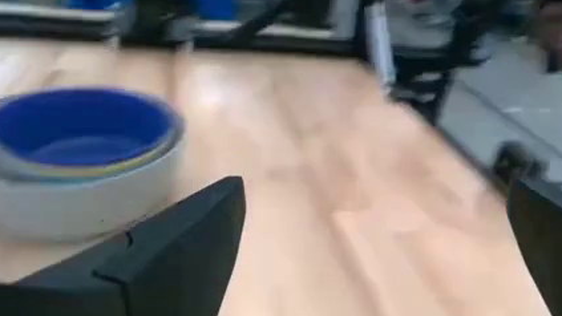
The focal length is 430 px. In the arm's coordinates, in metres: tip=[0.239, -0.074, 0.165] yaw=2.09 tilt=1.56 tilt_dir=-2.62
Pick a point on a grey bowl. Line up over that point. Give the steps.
Grey bowl: at (60, 205)
Going straight down, the gripper lands: below the picture
Offset right in the picture ≈ -0.172 m
Offset up in the picture ≈ 0.140 m
Picture right, in the arm's axes = (cos(yaw), sin(yaw)) = (cos(2.09), sin(2.09)) = (-0.496, 0.868)
Picture up, in the arm's axes = (-sin(yaw), cos(yaw)) = (-0.868, -0.496)
Move = offset right × picture right + offset up × picture up = -0.172 × (-0.496, 0.868) + 0.140 × (-0.868, -0.496) = (-0.036, -0.219) m
Target = tip + move = (0.239, -0.074) + (-0.036, -0.219) = (0.203, -0.293) m
Distance to move = √((-0.036)² + (-0.219)²) = 0.222 m
Lined up to begin with (within 0.02 m)? 0.222 ≥ 0.02, so no
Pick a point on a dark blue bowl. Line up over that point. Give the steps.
Dark blue bowl: at (83, 128)
Going straight down, the gripper lands: below the picture
Offset right in the picture ≈ -0.219 m
Offset up in the picture ≈ 0.250 m
Picture right, in the arm's axes = (cos(yaw), sin(yaw)) = (cos(2.09), sin(2.09)) = (-0.496, 0.868)
Picture up, in the arm's axes = (-sin(yaw), cos(yaw)) = (-0.868, -0.496)
Move = offset right × picture right + offset up × picture up = -0.219 × (-0.496, 0.868) + 0.250 × (-0.868, -0.496) = (-0.108, -0.314) m
Target = tip + move = (0.239, -0.074) + (-0.108, -0.314) = (0.131, -0.388) m
Distance to move = √((-0.108)² + (-0.314)²) = 0.332 m
Lined up to begin with (within 0.02 m)? 0.332 ≥ 0.02, so no
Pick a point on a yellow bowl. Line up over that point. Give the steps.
Yellow bowl: at (132, 163)
Going straight down, the gripper lands: below the picture
Offset right in the picture ≈ -0.143 m
Offset up in the picture ≈ 0.176 m
Picture right, in the arm's axes = (cos(yaw), sin(yaw)) = (cos(2.09), sin(2.09)) = (-0.496, 0.868)
Picture up, in the arm's axes = (-sin(yaw), cos(yaw)) = (-0.868, -0.496)
Move = offset right × picture right + offset up × picture up = -0.143 × (-0.496, 0.868) + 0.176 × (-0.868, -0.496) = (-0.082, -0.211) m
Target = tip + move = (0.239, -0.074) + (-0.082, -0.211) = (0.157, -0.285) m
Distance to move = √((-0.082)² + (-0.211)²) = 0.226 m
Lined up to begin with (within 0.02 m)? 0.226 ≥ 0.02, so no
